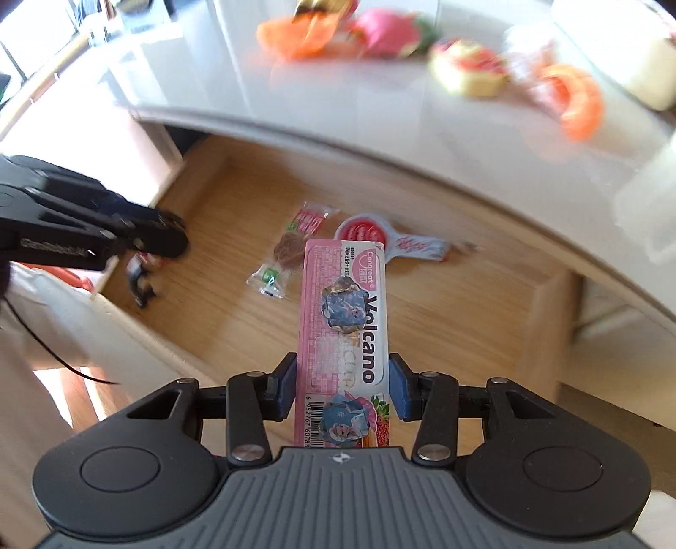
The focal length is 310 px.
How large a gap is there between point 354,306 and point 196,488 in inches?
4.13

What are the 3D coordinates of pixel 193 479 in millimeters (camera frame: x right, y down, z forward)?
(-25, 34, 46)

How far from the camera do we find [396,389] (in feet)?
0.366

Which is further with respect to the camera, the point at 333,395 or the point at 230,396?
the point at 333,395

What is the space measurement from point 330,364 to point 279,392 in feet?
0.116

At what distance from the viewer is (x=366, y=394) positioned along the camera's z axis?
125 millimetres

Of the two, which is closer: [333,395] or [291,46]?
[333,395]

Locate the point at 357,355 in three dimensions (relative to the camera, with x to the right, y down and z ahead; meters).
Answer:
(0.011, 0.027, 0.131)

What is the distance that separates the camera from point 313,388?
0.126 metres

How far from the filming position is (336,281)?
0.144 metres

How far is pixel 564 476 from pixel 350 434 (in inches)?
3.38

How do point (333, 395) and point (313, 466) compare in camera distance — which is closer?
point (313, 466)

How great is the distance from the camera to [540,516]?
0.114 ft

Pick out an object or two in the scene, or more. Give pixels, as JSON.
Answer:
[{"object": "drawer", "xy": [236, 312]}]

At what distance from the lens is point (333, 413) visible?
0.396 feet

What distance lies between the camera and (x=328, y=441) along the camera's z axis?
0.115 metres

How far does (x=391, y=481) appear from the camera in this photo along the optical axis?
0.049 m

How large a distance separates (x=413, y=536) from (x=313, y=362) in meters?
0.096
